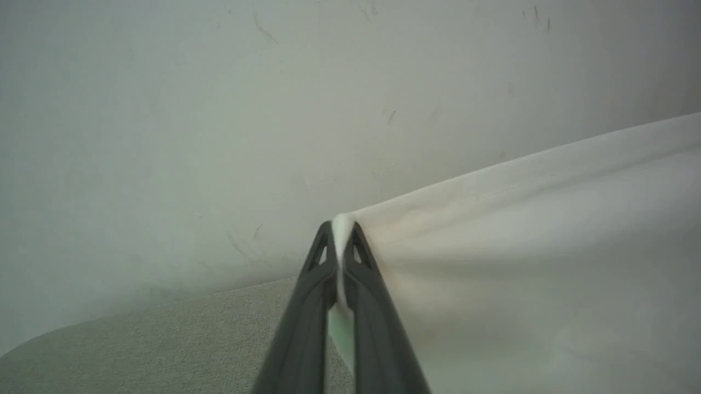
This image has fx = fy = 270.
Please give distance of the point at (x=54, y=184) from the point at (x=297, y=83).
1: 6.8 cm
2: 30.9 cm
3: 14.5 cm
2: 30.9 cm
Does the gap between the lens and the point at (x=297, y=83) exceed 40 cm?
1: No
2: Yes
1: No
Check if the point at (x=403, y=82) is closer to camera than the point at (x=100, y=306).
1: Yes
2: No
1: Yes
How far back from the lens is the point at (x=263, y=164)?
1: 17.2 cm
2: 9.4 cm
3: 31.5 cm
3: 31.5 cm
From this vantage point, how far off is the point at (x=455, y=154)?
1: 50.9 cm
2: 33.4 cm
2: 33.4 cm
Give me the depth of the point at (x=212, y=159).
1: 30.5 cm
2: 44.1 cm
1: 30.5 cm
